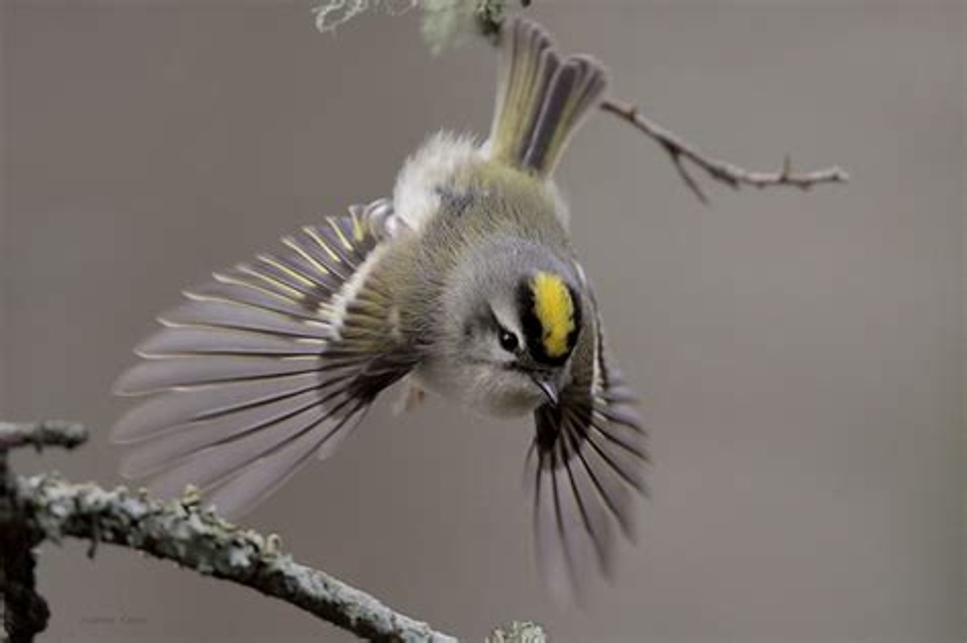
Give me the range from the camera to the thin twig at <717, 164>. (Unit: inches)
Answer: 14.2 in.
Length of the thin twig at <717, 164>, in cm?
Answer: 4.5 cm.
